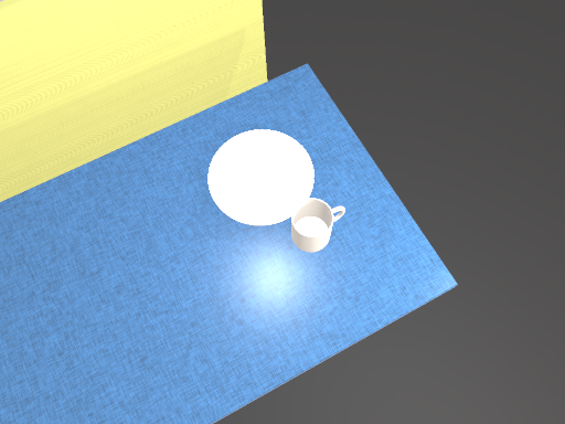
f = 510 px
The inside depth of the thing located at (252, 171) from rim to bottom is 1.5 cm.
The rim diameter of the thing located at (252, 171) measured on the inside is 23.8 cm.
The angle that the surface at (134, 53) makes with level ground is 90 degrees.
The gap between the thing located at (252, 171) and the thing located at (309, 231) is 1.0 cm.
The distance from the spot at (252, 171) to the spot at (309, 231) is 19.4 cm.
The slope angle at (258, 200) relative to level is 0 degrees.
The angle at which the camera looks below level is 68 degrees.
